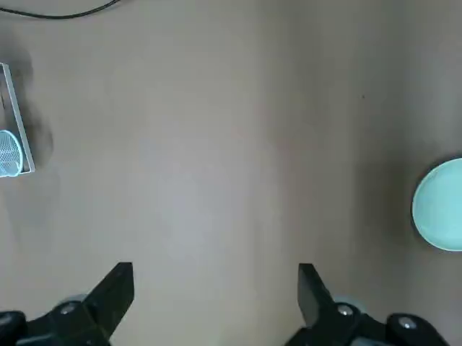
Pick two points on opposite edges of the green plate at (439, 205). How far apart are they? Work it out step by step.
Actual size ≈ 18.3 cm
Edges: (436, 163), (436, 247)
Size in pixels = 247 - 163 = 84 px
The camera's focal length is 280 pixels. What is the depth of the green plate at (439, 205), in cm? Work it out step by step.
Distance = focal length × actual size / size in pixels = 280 × 18.3 / 84 = 61.0 cm
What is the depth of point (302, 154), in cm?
59.3
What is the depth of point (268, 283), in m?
0.64
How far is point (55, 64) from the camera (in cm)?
57.7
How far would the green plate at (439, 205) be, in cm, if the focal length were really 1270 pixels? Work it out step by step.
Distance = focal length × actual size / size in pixels = 1270 × 18.3 / 84 = 276.7 cm
